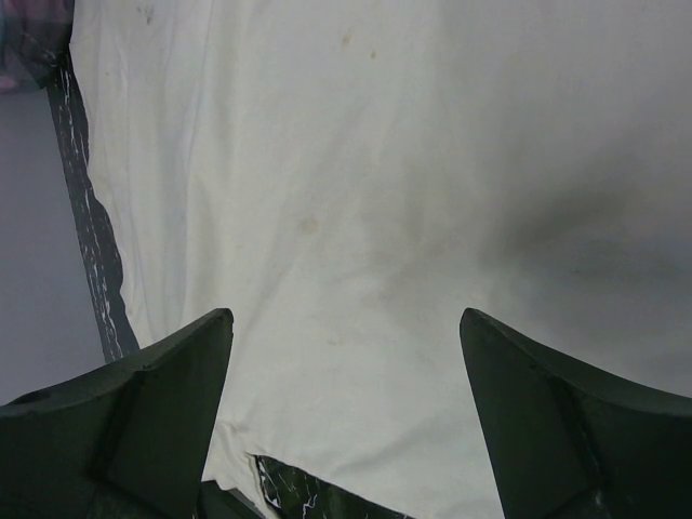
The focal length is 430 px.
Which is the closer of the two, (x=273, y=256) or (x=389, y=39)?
(x=389, y=39)

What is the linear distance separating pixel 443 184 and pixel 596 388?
0.107 metres

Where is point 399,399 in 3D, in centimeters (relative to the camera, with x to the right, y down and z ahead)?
(2.5, 6.9, 21.4)

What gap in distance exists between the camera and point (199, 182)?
0.326 meters

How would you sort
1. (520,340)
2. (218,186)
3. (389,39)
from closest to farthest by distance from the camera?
(520,340), (389,39), (218,186)

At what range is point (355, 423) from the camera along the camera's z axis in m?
0.244

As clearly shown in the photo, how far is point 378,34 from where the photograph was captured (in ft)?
0.588

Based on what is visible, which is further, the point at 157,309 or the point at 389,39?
the point at 157,309

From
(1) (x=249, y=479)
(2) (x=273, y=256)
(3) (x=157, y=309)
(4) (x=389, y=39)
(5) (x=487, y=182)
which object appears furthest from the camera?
(3) (x=157, y=309)

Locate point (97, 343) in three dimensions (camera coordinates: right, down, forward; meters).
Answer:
(-0.450, 0.141, 0.748)

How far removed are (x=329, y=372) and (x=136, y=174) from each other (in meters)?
0.312

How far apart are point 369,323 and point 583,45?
0.483 feet

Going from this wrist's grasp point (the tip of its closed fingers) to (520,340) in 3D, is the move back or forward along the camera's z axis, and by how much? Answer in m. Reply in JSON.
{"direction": "back", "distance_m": 0.040}

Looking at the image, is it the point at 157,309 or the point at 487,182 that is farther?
the point at 157,309

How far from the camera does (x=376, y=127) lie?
0.189 meters

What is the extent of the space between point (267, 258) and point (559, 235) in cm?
18.3

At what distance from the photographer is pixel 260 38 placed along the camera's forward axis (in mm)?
239

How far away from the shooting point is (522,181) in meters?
0.146

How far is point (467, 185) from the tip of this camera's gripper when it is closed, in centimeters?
6.9

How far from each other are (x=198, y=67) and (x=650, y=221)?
292mm

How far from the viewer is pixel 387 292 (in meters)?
0.205

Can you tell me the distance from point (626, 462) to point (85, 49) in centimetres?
56.2

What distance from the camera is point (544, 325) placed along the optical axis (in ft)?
0.501

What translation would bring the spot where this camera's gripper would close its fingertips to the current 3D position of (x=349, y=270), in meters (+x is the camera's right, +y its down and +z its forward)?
(0.001, -0.016, 0.072)

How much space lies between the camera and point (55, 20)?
46.3cm

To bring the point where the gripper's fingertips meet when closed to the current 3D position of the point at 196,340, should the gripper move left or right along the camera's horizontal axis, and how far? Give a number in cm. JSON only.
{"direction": "left", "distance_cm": 4.0}

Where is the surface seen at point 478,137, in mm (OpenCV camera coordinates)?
(47, -46, 155)
